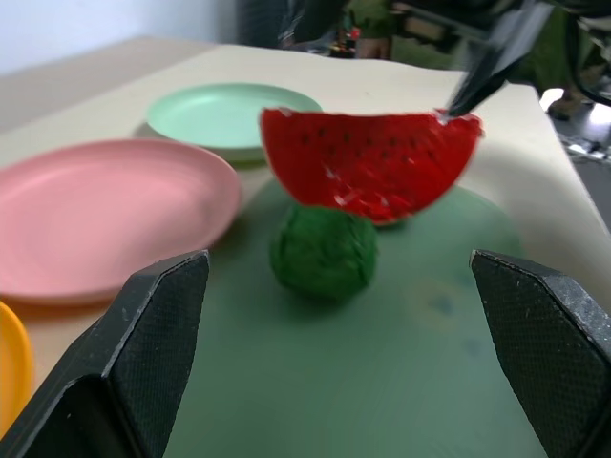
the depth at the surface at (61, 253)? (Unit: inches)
9.9in
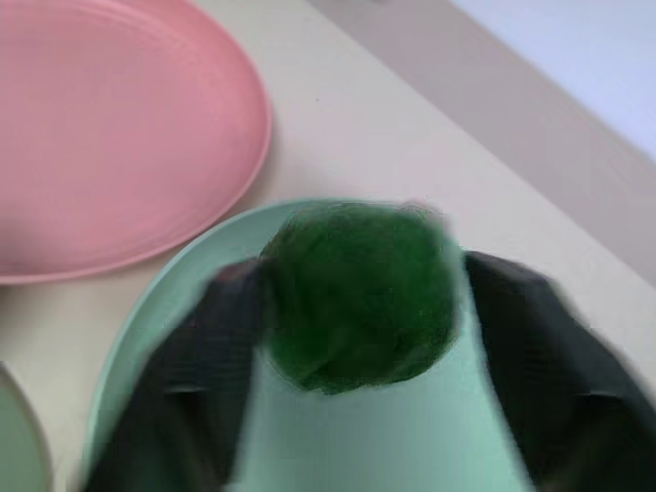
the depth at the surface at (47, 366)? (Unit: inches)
5.7in
